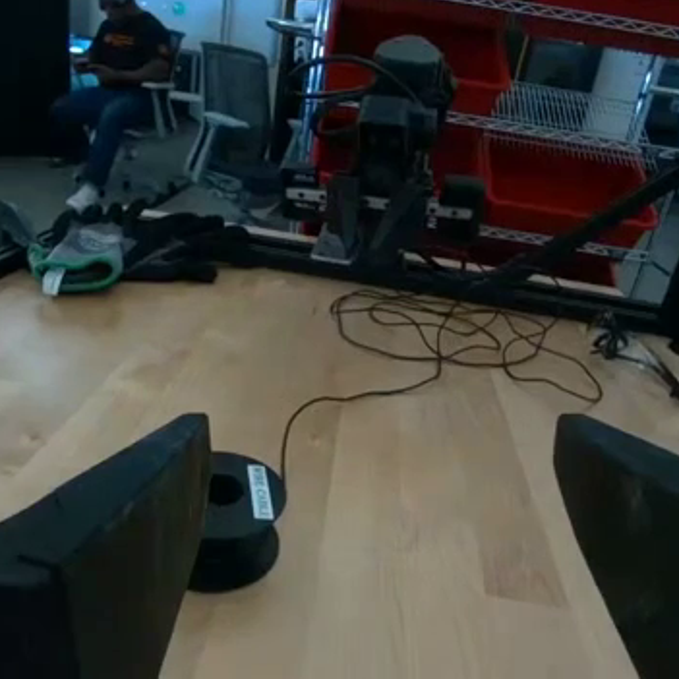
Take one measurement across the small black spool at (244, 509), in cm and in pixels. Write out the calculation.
Physical size ≈ 6.5 cm
Endpoints: (229, 591), (254, 460)
Apparent size = √((254 - 229)² + (591 - 460)²) = 133 px
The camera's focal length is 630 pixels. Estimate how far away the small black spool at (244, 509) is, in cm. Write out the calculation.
Depth = focal length × physical size / apparent size = 630 × 6.5 / 133 = 30.8 cm
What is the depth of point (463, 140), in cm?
171.3
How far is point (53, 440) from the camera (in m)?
0.38
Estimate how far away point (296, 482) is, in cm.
37.8
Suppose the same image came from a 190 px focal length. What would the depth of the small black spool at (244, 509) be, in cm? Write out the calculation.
Depth = focal length × physical size / apparent size = 190 × 6.5 / 133 = 9.3 cm
